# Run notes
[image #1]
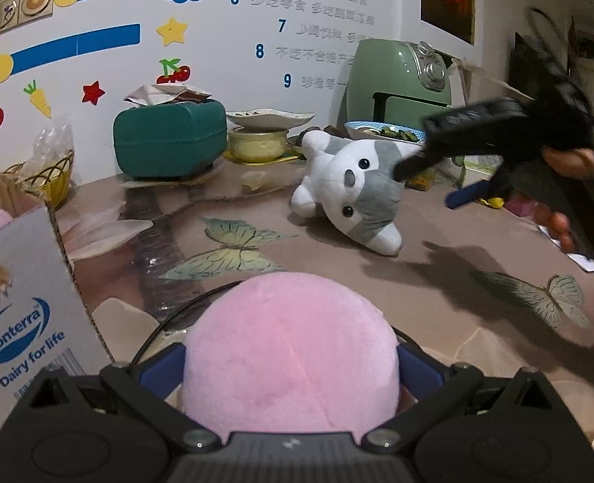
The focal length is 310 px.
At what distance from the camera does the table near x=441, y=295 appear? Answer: 0.274 m
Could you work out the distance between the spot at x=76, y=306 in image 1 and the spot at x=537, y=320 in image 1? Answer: 0.379 m
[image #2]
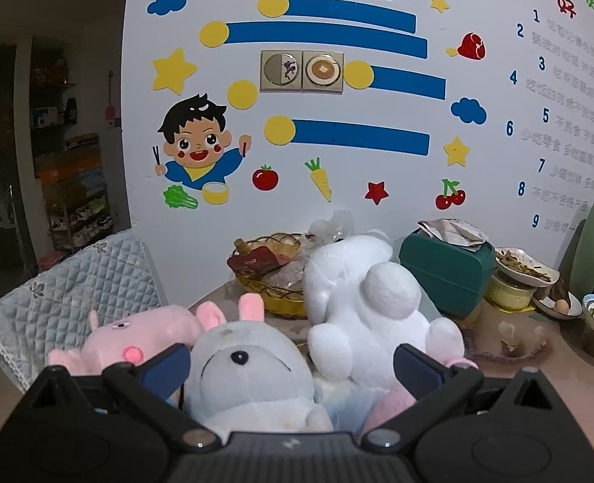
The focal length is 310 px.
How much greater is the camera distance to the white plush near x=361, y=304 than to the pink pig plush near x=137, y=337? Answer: 0.042 m
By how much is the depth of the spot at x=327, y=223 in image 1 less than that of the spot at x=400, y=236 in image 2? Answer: 0.316 m
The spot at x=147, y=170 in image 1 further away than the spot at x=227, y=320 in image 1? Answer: yes
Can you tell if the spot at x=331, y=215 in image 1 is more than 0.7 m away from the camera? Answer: no
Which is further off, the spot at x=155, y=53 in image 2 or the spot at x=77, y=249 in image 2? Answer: the spot at x=77, y=249 in image 2
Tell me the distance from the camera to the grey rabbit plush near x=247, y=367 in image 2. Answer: 0.167 m
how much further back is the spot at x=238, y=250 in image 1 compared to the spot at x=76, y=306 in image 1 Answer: 0.193 m
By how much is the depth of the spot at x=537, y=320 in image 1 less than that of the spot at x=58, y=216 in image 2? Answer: 1.793 m
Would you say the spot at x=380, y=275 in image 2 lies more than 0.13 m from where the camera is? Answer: yes
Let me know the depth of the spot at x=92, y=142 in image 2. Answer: 2.303 m
